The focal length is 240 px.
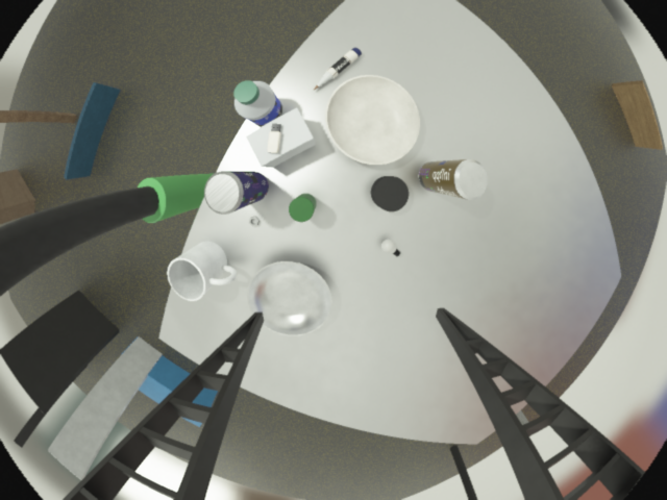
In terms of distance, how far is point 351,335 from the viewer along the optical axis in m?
0.480

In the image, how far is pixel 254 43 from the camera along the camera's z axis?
0.799 metres

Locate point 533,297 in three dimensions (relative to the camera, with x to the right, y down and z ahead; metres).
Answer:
(0.536, 0.127, 0.474)

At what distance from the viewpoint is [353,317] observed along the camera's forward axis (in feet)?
1.524

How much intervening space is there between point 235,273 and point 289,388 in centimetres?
35.1

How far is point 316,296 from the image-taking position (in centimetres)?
44.0

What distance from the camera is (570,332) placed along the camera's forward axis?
21.42 inches

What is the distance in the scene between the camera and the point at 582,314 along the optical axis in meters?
0.521

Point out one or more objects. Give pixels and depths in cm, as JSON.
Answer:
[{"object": "bottle", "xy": [257, 102], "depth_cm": 25.2}, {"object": "cap", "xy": [390, 193], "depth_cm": 36.0}, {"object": "can", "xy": [235, 190], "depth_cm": 25.3}, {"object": "cylinder", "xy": [302, 207], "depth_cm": 32.5}, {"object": "bulb", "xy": [390, 247], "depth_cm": 39.6}, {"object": "USB stick", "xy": [274, 139], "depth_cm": 28.6}]

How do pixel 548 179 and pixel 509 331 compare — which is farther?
pixel 509 331

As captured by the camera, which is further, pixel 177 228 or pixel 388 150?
pixel 177 228

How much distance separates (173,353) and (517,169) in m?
2.053

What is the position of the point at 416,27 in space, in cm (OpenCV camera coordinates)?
(15.5, -41.7, 28.8)

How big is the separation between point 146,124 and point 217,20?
68.5 centimetres

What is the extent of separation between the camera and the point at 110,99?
759 mm

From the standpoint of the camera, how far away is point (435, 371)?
1.737 feet

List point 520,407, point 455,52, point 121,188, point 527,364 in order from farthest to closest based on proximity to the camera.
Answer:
point 121,188, point 520,407, point 527,364, point 455,52

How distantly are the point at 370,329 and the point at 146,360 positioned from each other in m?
1.716
